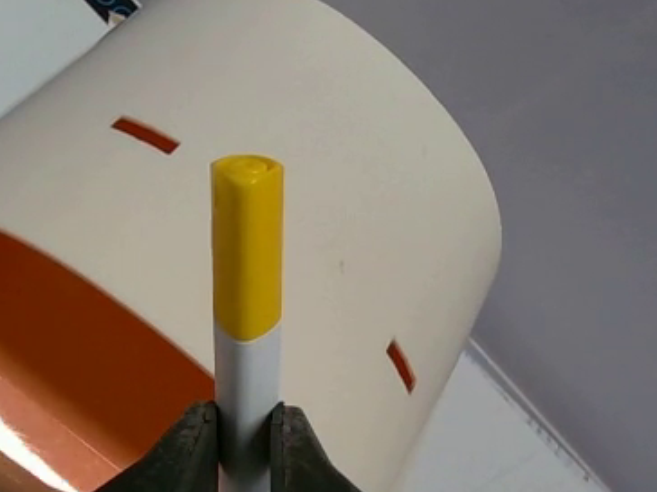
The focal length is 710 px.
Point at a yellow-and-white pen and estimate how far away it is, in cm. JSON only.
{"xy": [246, 181], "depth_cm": 10.8}
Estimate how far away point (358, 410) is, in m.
0.23
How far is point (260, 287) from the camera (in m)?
0.12
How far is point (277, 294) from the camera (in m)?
0.12
